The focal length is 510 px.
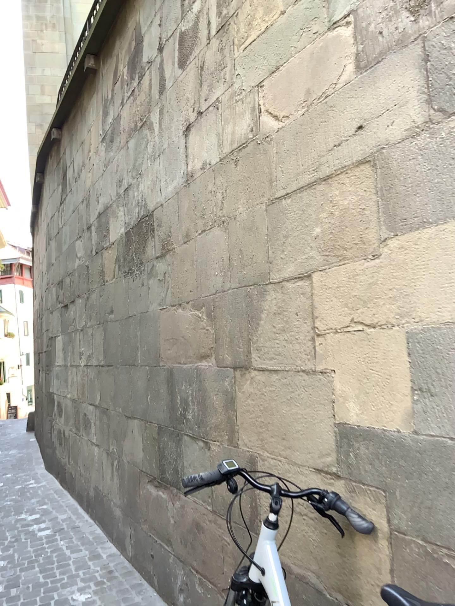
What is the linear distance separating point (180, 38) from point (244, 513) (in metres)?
2.52

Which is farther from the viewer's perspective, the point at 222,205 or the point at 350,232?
the point at 222,205

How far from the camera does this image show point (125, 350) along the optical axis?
12.2ft

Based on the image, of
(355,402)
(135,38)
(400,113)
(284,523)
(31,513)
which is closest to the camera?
(400,113)

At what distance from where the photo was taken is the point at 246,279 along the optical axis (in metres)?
2.19

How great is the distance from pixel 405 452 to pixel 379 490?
173 mm

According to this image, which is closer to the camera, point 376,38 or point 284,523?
point 376,38

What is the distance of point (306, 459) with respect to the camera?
1.82 meters

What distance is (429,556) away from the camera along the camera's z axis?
136 centimetres

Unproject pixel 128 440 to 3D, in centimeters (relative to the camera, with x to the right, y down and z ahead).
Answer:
(-71, 99, 361)

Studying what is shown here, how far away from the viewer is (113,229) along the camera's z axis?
391 cm

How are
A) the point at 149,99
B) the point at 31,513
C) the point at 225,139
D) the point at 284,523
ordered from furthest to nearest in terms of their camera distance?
the point at 31,513 → the point at 149,99 → the point at 225,139 → the point at 284,523

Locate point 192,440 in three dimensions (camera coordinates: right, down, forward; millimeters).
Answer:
(-191, 730, 2668)

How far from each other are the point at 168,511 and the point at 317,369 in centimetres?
163

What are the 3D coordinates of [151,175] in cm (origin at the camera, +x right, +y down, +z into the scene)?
(-48, -79, 318)

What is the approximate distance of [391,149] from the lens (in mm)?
1515

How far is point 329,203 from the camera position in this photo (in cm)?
175

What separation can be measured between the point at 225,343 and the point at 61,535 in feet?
9.53

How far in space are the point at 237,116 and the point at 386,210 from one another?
1035 mm

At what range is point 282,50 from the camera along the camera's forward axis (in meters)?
2.00

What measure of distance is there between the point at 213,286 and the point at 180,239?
501 mm

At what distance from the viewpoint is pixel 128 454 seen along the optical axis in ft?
11.8
